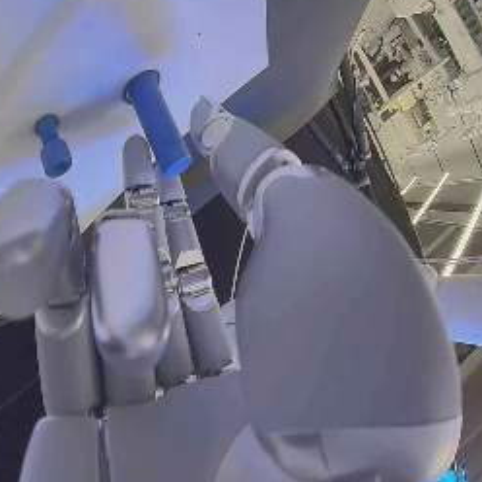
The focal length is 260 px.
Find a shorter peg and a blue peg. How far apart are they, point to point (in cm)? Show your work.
Shorter peg: at (49, 142), depth ≈ 9.1 cm
Blue peg: at (156, 121), depth ≈ 11.5 cm
Offset in the image plane ≈ 4.3 cm
Depth offset = 11.5 - 9.1 = 2.4 cm
Distance = √(offset in the image plane² + depth offset²) = √(4.3² + 2.4²) = 4.9 cm
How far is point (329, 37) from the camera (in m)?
0.256
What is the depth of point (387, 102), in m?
2.782
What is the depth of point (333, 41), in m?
0.270
